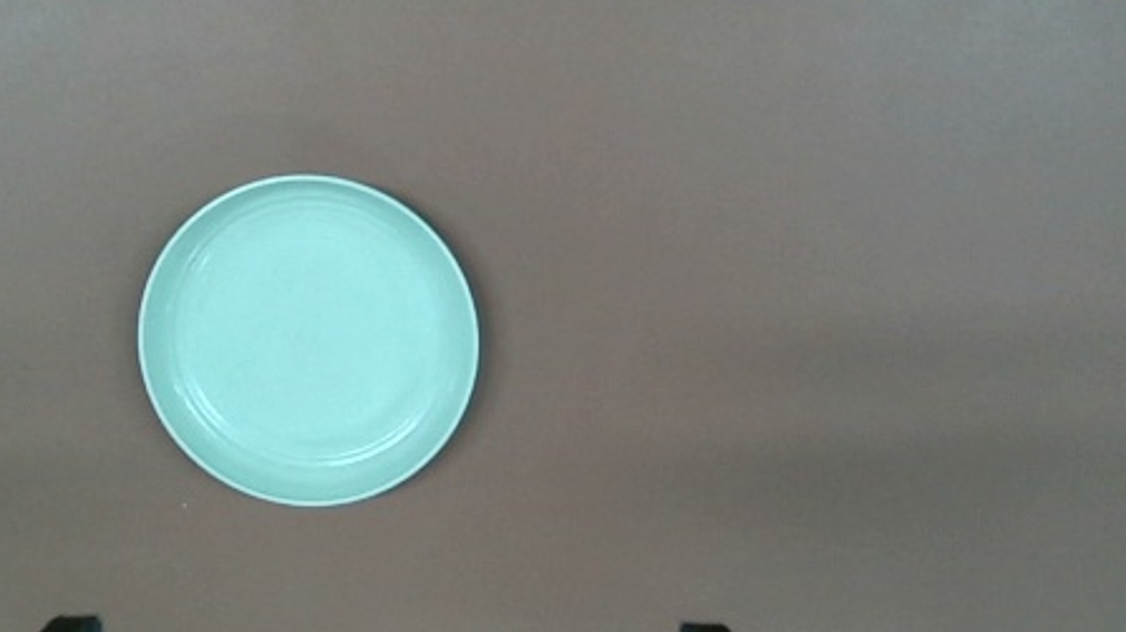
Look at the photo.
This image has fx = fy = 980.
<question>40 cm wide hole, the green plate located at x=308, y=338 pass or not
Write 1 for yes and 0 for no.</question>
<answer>1</answer>
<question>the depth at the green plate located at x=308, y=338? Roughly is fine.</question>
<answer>Approximately 59 cm</answer>
